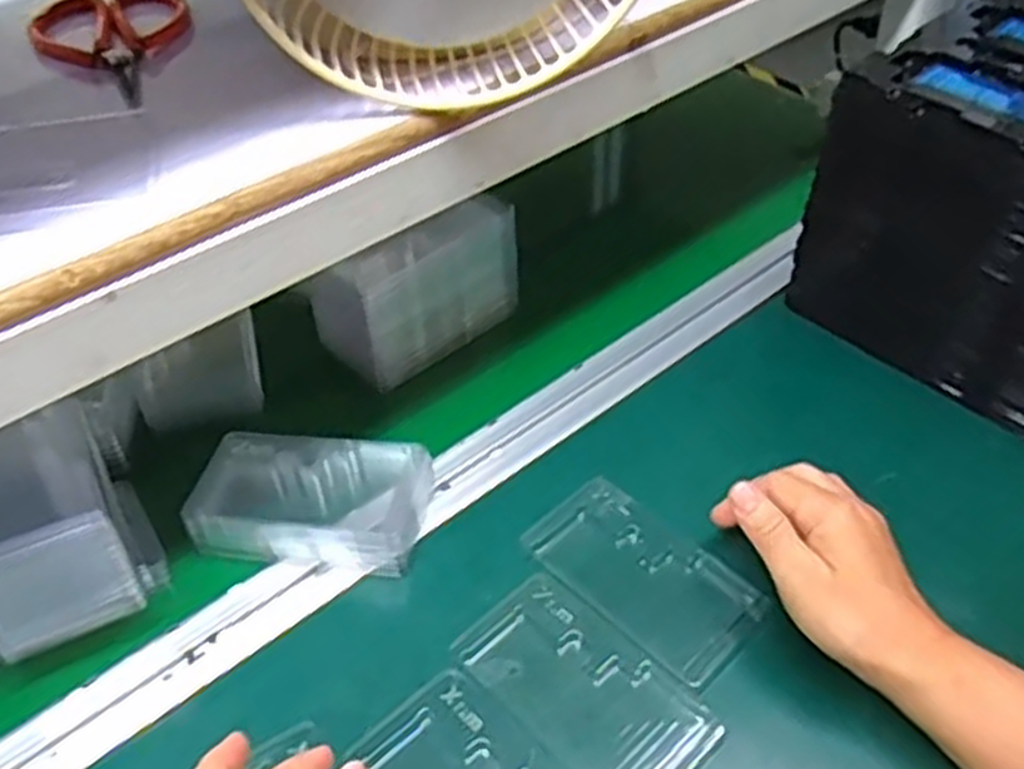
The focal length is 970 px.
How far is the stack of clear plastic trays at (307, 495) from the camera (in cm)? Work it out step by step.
Opposite edges: (194, 487), (425, 514)
Actual size ≈ 13.5 cm
Size in pixels = √((425 - 194)² + (514 - 487)²) = 233 px
Distance from the camera = focal length × actual size / size in pixels = 970 × 13.5 / 233 = 56.2 cm
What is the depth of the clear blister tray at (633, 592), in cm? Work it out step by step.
Opposite edges: (558, 504), (737, 651)
Actual size ≈ 12.9 cm
Size in pixels = √((737 - 558)² + (651 - 504)²) = 232 px
Distance from the camera = focal length × actual size / size in pixels = 970 × 12.9 / 232 = 53.9 cm
